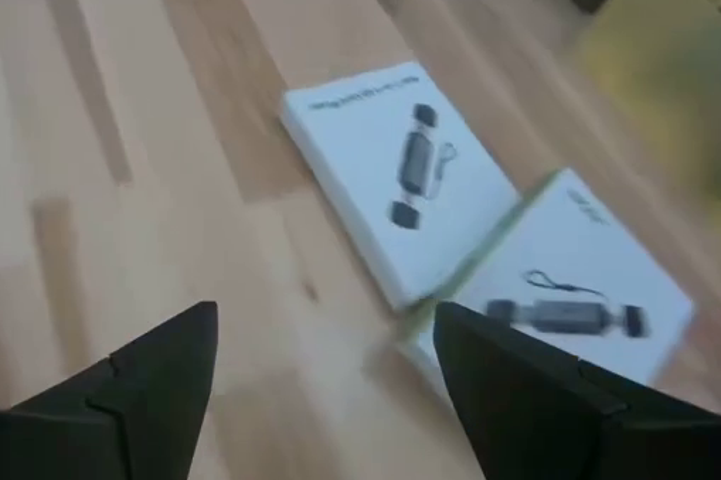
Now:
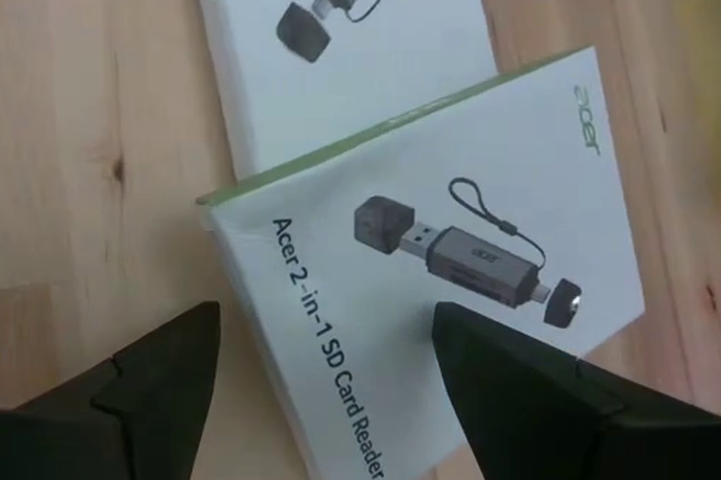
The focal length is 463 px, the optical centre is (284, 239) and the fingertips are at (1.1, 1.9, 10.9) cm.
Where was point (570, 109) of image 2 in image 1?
[573, 205]
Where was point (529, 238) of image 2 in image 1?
[586, 288]
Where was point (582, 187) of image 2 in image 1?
[602, 244]
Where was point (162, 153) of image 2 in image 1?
[335, 283]
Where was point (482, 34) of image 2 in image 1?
[502, 179]
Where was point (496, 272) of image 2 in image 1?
[582, 317]
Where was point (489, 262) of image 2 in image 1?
[574, 313]
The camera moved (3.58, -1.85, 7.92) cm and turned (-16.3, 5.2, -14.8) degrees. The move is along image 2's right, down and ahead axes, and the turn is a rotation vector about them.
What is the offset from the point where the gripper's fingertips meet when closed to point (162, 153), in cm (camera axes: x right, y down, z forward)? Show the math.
Same point in image 1: (335, 283)
Lens distortion: small
With the camera's turn undone = (335, 283) rotated by (16.3, -5.2, 14.8) degrees = (297, 158)
Disparity in x = 297 - 162 = 135 px
Pixels from centre = 297 - 284 = 13 px
Depth = (focal length * move right - pixels from centre * move ahead) / disparity = (463 * 3.58 - 13 * 7.92) / 135 = (1657.54 - 102.96) / 135 = 1554.58 / 135 = 11.5 cm
Right of the camera = (x - centre x) * depth / focal length = (162 - 284) * 11.5 / 463 = -3.0 cm
Down from the camera = (y - centre y) * depth / focal length = (153 - 239) * 11.5 / 463 = -2.1 cm
From the fingertips = (right, down, depth) - fingertips = (-3.0, -2.1, 11.5) - (1.1, 1.9, 10.9) = (-4.1, -4.0, 0.6) cm
Is that point where the fingertips would close? no
